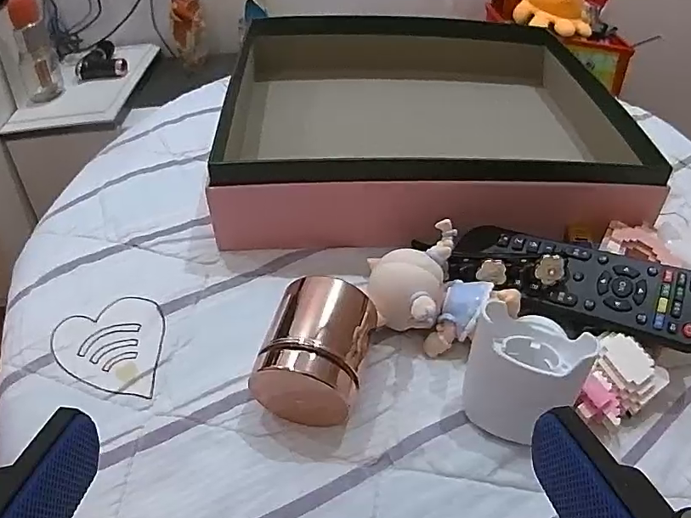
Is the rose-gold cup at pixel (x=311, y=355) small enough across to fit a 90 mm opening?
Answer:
yes
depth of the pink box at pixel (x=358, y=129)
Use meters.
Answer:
0.391 m
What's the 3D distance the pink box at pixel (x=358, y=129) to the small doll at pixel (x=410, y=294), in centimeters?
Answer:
18.9 cm
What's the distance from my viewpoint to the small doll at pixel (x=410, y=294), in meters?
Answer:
0.242 m
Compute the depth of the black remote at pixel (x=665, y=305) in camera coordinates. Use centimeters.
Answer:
21.4 cm
